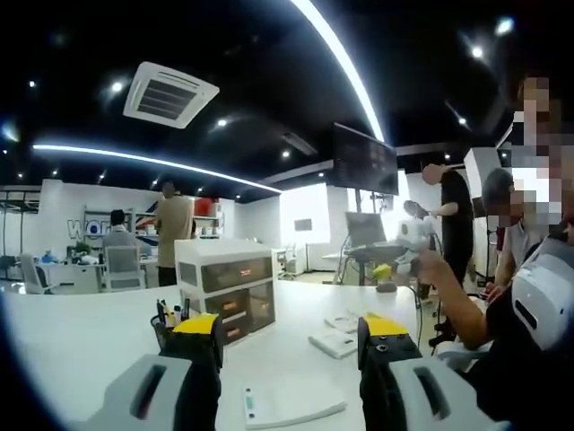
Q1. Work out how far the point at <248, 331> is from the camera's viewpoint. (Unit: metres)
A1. 0.425 m

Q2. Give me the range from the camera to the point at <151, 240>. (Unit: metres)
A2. 3.800 m

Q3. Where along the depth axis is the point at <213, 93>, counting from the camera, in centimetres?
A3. 144.1 cm

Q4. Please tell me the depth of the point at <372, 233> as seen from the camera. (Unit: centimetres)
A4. 105.3 cm

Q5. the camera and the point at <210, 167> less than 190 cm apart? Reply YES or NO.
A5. NO

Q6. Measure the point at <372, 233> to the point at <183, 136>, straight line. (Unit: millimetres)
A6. 3369 mm

